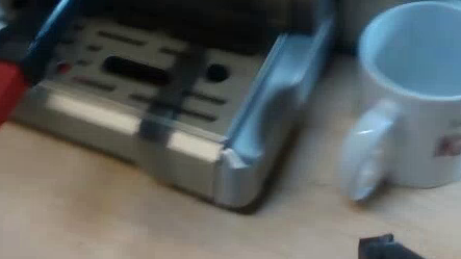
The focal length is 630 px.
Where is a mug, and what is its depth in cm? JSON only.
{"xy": [429, 101], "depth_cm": 35.8}
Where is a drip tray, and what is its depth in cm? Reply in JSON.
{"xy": [132, 96], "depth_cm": 44.3}
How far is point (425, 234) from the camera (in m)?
0.411
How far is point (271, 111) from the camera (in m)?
0.421
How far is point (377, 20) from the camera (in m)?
0.396
